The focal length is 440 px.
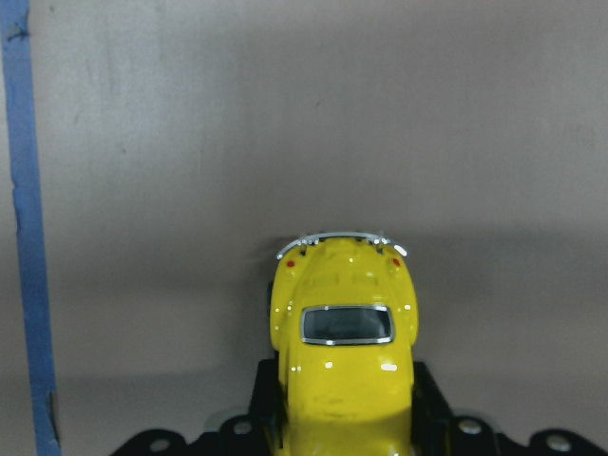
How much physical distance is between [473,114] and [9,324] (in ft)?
0.607

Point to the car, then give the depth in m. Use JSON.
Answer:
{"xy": [342, 343], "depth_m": 0.123}

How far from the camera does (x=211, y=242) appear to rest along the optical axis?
15.6cm

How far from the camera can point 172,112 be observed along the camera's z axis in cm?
15.1

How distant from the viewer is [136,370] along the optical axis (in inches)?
6.49

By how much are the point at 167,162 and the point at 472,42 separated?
11.0 cm

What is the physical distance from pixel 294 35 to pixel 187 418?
0.143 m

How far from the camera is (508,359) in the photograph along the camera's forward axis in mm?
155

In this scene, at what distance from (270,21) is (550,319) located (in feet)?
0.457

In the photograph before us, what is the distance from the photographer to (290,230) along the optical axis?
0.505 feet

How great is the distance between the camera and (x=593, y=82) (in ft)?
0.470

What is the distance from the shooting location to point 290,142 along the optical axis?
15.0 centimetres

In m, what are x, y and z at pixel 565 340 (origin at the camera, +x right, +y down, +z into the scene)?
(0.090, 0.040, 0.153)

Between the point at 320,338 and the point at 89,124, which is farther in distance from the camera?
the point at 89,124

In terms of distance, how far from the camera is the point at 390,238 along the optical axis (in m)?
0.152

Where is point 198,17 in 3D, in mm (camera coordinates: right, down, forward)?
(-37, -70, 146)

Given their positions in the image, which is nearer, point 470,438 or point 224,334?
point 470,438

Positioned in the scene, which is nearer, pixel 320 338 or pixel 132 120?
pixel 320 338
